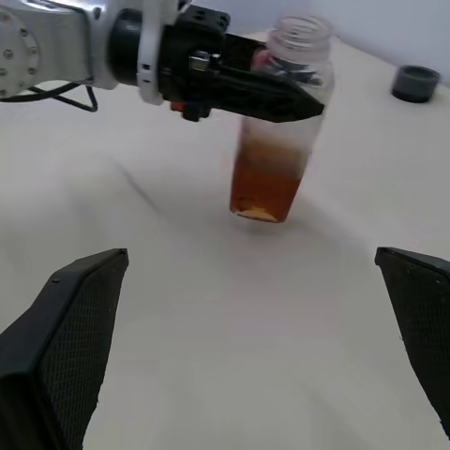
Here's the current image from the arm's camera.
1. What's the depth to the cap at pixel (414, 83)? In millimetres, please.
549 millimetres
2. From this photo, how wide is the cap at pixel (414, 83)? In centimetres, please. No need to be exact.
6 centimetres
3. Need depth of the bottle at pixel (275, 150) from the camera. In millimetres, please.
273 millimetres
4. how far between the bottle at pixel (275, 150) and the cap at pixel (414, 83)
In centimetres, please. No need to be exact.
40 centimetres
